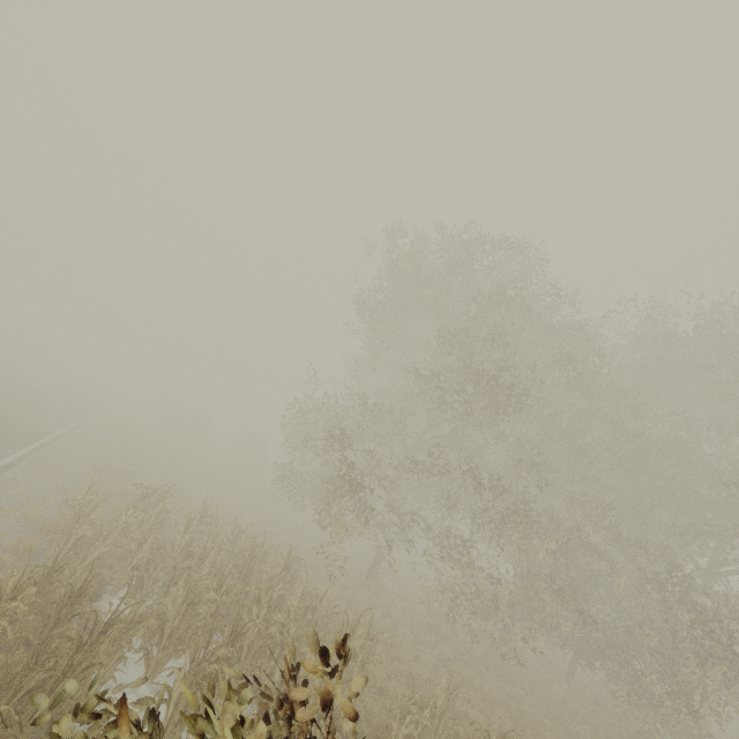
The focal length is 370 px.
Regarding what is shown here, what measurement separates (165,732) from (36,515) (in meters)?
7.00

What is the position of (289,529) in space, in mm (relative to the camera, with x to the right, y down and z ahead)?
(-4208, 8386, 19375)

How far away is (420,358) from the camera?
967 inches

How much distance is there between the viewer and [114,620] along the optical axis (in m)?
5.29

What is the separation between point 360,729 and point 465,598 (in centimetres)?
749

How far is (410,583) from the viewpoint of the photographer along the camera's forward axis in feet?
62.2

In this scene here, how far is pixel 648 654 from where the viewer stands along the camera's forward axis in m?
13.0

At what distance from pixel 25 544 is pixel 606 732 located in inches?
706

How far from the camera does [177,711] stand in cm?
554

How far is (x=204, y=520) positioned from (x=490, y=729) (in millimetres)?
9591

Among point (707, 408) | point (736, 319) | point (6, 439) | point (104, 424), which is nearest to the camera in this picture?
point (6, 439)

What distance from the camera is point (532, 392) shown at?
12258mm

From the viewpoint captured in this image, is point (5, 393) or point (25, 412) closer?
point (25, 412)

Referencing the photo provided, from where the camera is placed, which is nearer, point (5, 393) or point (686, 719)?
point (686, 719)

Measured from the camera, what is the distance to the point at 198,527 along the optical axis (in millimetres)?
11695

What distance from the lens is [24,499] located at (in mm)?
10680

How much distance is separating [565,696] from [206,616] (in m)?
14.6

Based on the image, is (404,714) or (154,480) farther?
(154,480)

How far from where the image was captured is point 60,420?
20.8 m

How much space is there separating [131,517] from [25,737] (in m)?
5.99

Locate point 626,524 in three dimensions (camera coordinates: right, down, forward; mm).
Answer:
(12125, 7329, 17438)

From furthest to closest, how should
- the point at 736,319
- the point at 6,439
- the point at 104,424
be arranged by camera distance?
the point at 104,424 → the point at 736,319 → the point at 6,439
